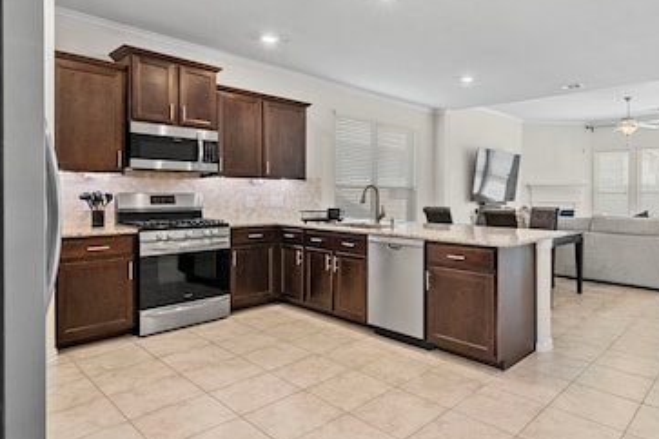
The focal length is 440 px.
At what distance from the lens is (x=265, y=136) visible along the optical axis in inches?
195

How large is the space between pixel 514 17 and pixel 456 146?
13.8ft

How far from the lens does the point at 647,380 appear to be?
2573 mm

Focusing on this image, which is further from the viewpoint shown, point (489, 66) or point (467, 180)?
point (467, 180)

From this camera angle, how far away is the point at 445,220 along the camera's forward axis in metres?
5.45

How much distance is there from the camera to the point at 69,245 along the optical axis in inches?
145

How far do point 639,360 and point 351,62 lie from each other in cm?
404

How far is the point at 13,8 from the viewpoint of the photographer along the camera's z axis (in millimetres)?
1032

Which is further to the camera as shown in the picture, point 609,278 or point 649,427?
point 609,278

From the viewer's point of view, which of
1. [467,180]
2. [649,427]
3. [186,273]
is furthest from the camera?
[467,180]

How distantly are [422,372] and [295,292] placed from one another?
6.53ft

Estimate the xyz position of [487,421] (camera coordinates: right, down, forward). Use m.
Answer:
(0.85, 1.06, 2.27)

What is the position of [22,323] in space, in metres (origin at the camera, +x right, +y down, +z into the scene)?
(-0.61, 0.21, 1.06)

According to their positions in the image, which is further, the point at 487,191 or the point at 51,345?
the point at 487,191

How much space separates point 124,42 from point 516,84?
451 cm

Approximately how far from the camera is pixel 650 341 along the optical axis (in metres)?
3.20

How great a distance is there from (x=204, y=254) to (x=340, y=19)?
2.42 m

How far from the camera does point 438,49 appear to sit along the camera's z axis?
4453 millimetres

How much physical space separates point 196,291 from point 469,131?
18.5ft

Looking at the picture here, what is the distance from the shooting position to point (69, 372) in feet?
10.9

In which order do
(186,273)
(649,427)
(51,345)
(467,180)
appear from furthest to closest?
(467,180) > (186,273) > (51,345) > (649,427)

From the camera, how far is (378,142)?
21.4 ft

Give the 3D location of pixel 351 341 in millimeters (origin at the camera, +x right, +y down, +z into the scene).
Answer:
(223, 970, 3633)
